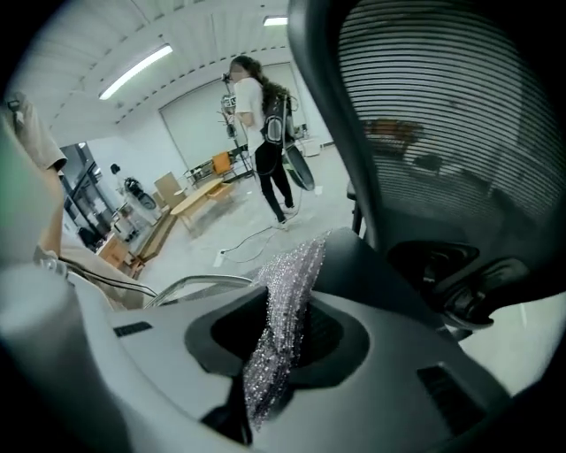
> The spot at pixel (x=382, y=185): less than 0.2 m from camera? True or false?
true
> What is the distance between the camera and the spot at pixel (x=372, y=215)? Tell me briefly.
The depth is 0.149 m.
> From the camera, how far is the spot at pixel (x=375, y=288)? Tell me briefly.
Approximately 0.109 m.
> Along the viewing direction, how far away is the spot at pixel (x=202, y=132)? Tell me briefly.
2.655 m, roughly.
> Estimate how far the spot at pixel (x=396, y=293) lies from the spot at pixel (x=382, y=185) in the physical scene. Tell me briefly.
Somewhere around 0.108 m.
